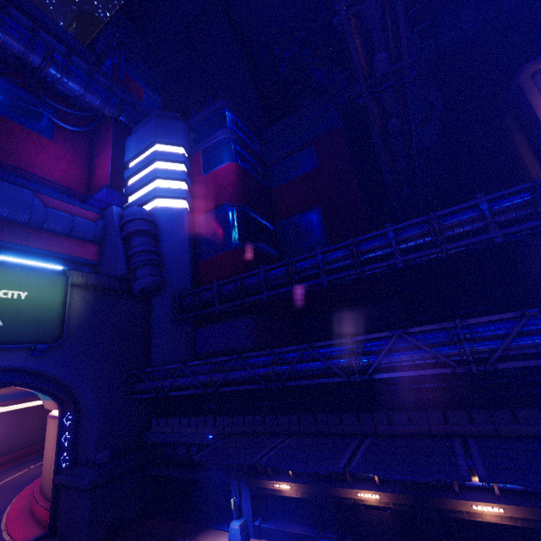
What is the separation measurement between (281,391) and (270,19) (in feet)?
215

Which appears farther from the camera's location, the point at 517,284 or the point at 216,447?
the point at 517,284

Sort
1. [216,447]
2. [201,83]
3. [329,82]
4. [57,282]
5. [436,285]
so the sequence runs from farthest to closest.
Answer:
[201,83], [329,82], [436,285], [57,282], [216,447]

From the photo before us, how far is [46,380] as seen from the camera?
20359 millimetres

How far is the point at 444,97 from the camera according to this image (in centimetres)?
4534

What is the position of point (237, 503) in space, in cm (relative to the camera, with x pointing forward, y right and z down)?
(1719, -207, 1480)

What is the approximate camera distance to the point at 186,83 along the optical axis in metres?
61.2

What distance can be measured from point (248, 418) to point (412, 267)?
27886 millimetres

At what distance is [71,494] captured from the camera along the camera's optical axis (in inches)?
759

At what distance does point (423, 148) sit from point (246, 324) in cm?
3819

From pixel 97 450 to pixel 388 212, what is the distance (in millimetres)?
42603

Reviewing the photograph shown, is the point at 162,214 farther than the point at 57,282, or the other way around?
the point at 162,214

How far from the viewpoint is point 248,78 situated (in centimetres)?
5128

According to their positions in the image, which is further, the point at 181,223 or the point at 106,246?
the point at 181,223

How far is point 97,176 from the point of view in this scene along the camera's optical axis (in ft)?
115

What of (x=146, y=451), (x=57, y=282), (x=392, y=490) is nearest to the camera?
(x=392, y=490)

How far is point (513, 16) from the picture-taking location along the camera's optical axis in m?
40.9

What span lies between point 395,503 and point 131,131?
156 feet

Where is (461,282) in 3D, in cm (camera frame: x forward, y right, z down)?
(3191, 2258, 145)

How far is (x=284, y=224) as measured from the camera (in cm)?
3416

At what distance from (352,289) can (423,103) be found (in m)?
21.4

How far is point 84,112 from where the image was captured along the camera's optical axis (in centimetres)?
3347

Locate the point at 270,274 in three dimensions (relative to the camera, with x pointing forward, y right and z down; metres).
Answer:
(22.06, -0.03, 0.31)
